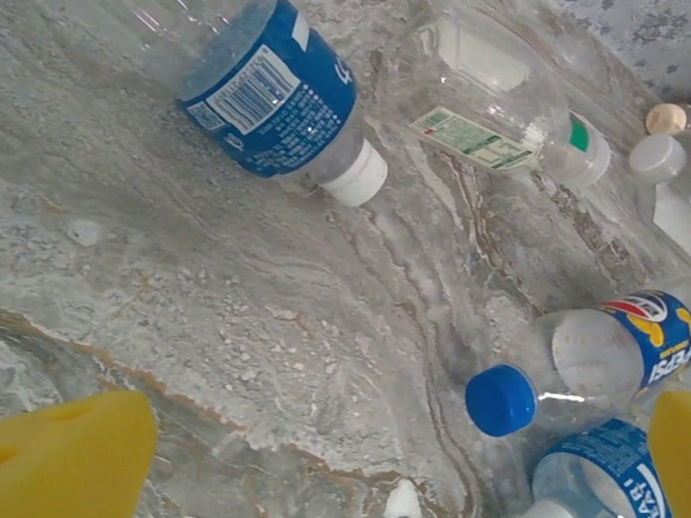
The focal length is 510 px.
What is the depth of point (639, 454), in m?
0.253
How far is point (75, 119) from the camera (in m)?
0.192
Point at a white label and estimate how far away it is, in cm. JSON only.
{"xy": [488, 150], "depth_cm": 29.0}
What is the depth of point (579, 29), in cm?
46.2
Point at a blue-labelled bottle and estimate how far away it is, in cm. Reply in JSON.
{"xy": [596, 358], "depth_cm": 25.9}
